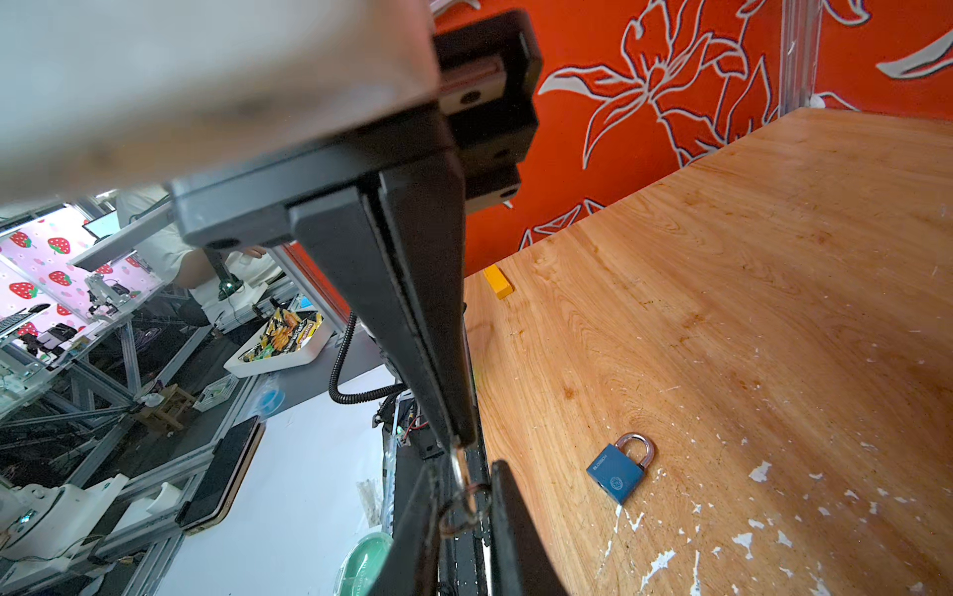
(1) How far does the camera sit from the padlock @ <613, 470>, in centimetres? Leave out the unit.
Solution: 30.8
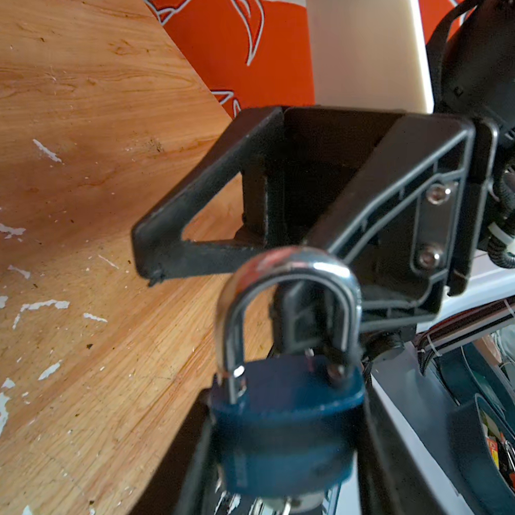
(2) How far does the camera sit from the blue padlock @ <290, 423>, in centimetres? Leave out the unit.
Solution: 7.9
